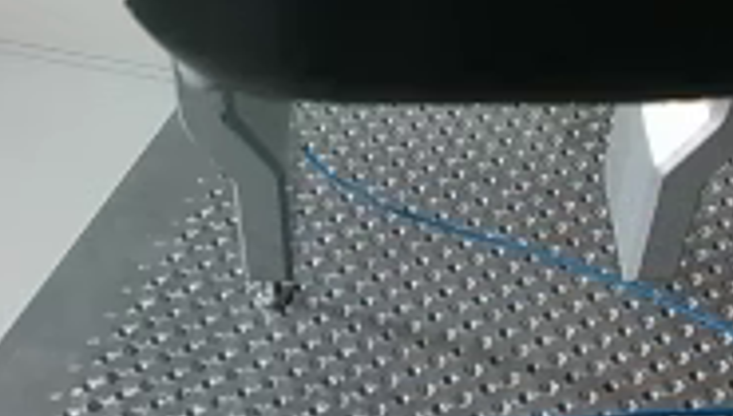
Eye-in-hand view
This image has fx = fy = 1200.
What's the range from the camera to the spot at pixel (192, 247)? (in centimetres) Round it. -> 71 centimetres or so.
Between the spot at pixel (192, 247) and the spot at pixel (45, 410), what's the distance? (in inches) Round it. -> Straight line: 5 inches.
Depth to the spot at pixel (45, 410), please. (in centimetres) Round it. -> That's 63 centimetres.
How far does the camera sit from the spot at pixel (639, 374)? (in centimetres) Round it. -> About 63 centimetres from the camera.
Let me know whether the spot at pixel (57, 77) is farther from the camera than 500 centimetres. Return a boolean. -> False
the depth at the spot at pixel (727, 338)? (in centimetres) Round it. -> About 65 centimetres from the camera.
